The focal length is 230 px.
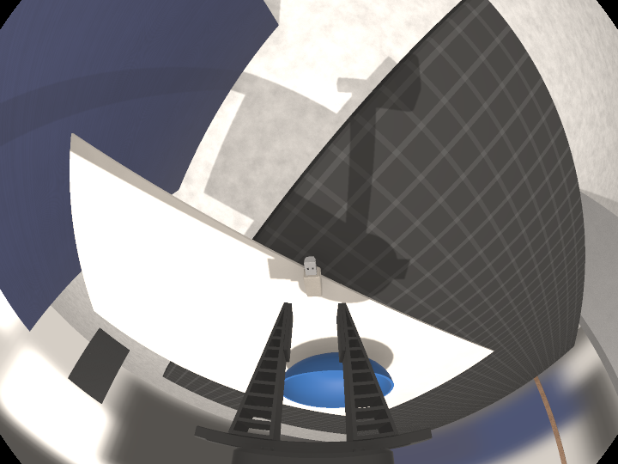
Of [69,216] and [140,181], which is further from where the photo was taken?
[69,216]

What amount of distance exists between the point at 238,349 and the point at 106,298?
223 mm

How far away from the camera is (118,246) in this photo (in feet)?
0.61

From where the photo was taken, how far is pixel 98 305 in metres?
0.26

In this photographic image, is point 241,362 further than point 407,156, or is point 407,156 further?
point 241,362

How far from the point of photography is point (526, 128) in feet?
0.34

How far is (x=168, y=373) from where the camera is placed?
14.29 inches

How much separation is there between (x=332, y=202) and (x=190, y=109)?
2.043 ft

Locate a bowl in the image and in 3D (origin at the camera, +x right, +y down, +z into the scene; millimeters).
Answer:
(324, 383), at (22, 209, 270)

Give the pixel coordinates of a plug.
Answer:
(312, 277)

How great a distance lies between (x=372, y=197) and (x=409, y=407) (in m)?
0.52

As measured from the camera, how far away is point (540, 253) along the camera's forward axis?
0.16 metres

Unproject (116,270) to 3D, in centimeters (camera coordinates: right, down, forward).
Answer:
(-23.1, 4.6, 20.5)

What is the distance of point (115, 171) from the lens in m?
0.14

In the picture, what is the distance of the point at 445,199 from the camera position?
0.468 ft

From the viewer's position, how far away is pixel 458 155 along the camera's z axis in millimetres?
126

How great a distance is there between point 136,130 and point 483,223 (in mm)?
604

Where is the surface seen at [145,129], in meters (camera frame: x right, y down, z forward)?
(-0.378, -0.237, 0.400)

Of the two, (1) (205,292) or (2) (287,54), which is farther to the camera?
(2) (287,54)
